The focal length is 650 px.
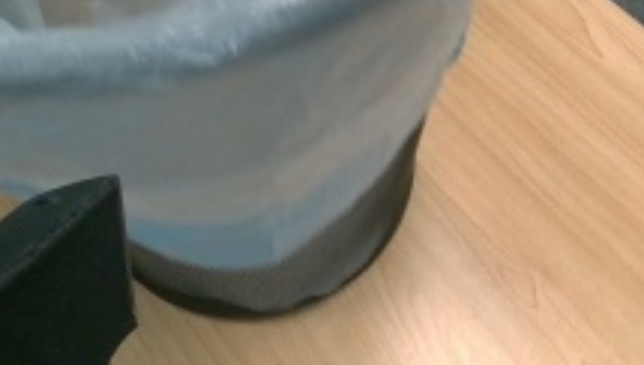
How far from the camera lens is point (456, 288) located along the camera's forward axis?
1.255ft

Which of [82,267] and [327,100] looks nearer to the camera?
[82,267]

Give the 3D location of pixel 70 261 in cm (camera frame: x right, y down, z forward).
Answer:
(-2.9, 0.9, 7.8)

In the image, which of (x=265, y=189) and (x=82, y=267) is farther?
(x=265, y=189)

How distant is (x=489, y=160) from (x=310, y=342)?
164mm

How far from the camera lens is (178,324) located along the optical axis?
38.3cm

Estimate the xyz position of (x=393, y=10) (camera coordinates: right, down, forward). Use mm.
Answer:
(16, -39, 144)

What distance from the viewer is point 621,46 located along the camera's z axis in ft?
1.500

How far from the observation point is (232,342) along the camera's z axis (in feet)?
1.234

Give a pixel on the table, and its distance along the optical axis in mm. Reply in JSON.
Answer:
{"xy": [546, 357], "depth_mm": 361}

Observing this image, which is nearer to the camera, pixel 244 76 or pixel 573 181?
pixel 244 76

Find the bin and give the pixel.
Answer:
[289,255]

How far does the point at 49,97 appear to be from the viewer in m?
0.134

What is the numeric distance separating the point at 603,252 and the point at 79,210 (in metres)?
0.368

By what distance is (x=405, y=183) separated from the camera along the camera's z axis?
1.165 feet

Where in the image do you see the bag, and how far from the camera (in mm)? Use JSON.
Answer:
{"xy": [142, 58], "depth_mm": 130}

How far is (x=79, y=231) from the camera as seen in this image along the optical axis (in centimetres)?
8.0

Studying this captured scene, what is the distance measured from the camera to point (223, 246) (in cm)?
18.7

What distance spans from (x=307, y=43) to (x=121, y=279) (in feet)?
0.222

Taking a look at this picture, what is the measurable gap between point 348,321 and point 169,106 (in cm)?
26.2
